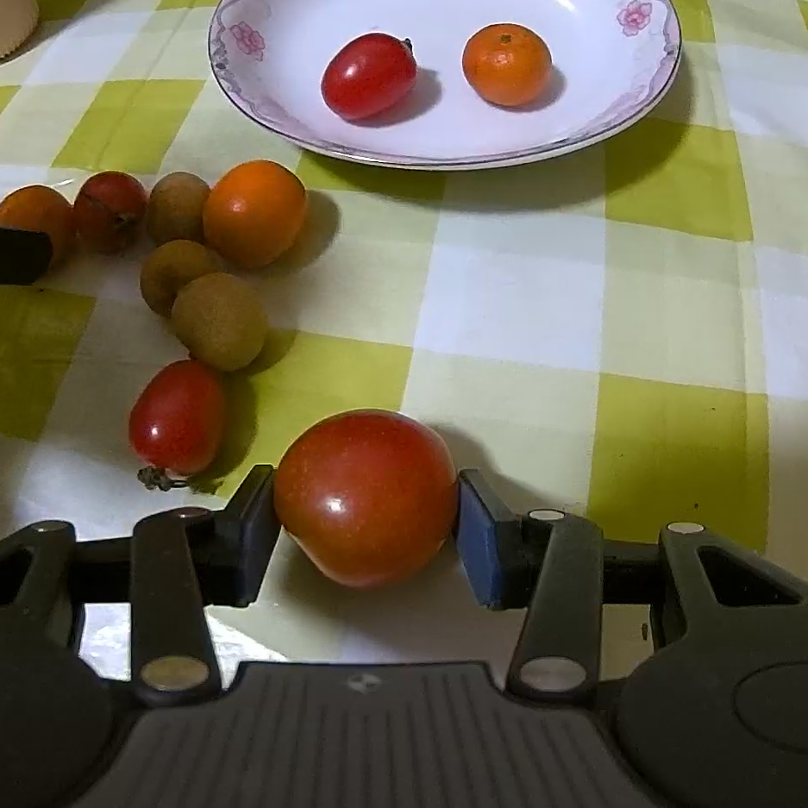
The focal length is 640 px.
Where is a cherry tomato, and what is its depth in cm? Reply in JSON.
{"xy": [368, 75], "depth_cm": 20.7}
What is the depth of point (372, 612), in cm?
15.5
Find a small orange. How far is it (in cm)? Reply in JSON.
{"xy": [508, 64], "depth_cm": 20.5}
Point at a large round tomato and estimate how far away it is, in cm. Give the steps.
Position in the image: (368, 484)
Edges: (314, 425), (428, 561)
Span in the image = √((428 - 314)² + (561 - 425)²) = 177 px
Physical span ≈ 3.6 cm
Depth = focal length · physical span / span in the image = 640 · 3.6 / 177 = 13.0 cm
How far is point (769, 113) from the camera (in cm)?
21.4
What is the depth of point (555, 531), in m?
0.091
